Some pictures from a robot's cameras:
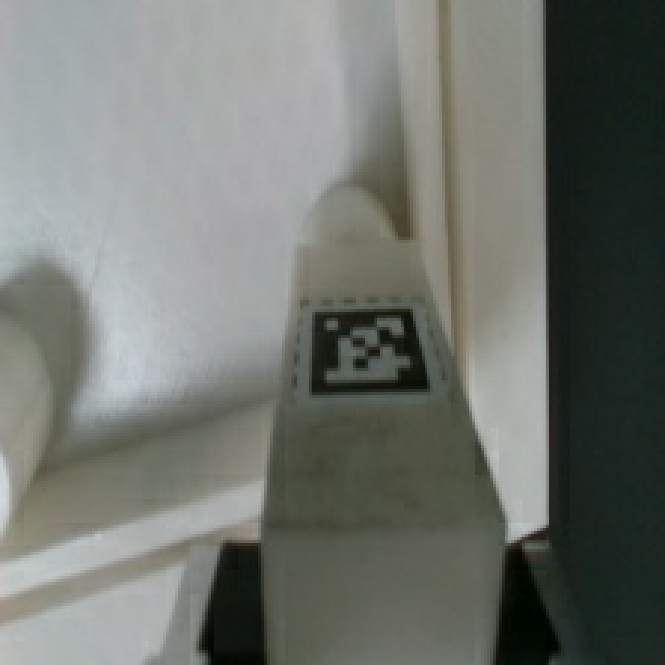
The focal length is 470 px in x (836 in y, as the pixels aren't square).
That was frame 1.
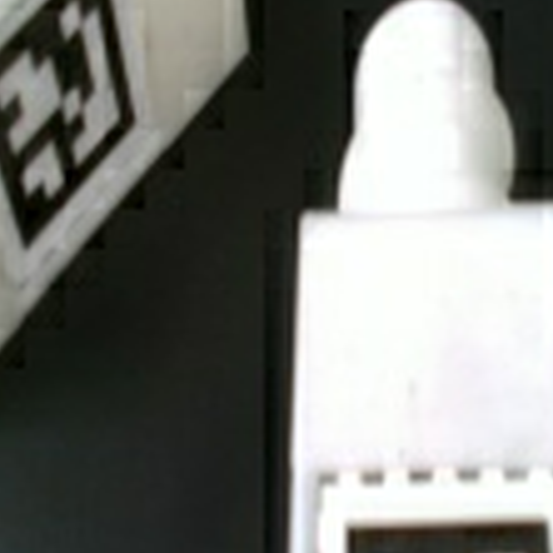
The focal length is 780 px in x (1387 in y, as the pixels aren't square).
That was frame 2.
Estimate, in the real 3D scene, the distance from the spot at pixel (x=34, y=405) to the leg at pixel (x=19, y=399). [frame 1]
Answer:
4 millimetres
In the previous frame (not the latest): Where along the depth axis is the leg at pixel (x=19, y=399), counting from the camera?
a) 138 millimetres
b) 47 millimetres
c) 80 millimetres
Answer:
a
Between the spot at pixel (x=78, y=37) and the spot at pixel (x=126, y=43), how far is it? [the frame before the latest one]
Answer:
12 millimetres
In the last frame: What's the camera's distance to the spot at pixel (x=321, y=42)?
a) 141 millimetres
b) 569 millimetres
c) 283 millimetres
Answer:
a
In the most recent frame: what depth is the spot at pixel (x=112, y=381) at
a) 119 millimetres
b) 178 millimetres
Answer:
a
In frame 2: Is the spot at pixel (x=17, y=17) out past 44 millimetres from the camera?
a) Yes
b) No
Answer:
a
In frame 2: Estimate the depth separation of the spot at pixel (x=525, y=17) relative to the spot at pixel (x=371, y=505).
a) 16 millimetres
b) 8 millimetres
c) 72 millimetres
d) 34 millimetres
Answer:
c
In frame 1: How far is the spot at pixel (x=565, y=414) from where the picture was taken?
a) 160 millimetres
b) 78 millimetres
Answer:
a
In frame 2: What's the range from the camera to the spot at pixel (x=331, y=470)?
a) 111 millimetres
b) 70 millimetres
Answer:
b
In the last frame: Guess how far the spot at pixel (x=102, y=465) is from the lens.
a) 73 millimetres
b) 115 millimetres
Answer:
b
